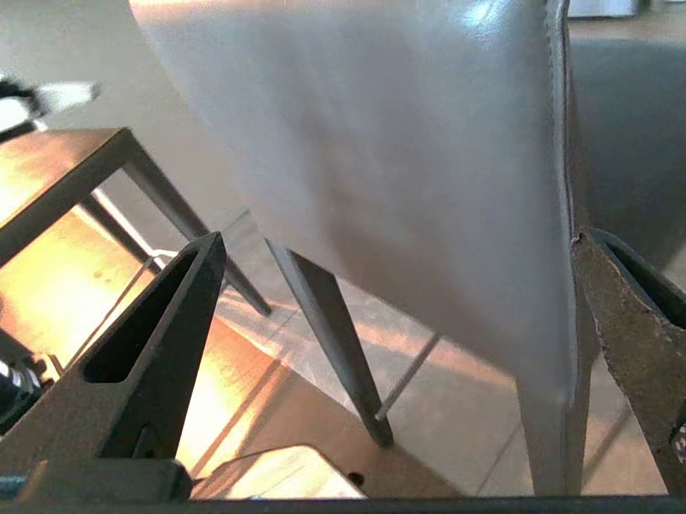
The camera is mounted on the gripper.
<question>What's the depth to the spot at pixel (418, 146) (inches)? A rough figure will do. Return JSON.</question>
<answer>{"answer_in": 9}</answer>
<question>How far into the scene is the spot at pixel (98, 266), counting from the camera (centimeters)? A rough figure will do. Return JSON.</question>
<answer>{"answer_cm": 165}</answer>
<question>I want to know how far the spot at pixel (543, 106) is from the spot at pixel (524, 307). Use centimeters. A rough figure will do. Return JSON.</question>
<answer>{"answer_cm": 13}</answer>
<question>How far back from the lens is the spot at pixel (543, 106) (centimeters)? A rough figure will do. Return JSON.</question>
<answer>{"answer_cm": 17}</answer>
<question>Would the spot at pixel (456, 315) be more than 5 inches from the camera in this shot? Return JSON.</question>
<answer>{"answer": true}</answer>
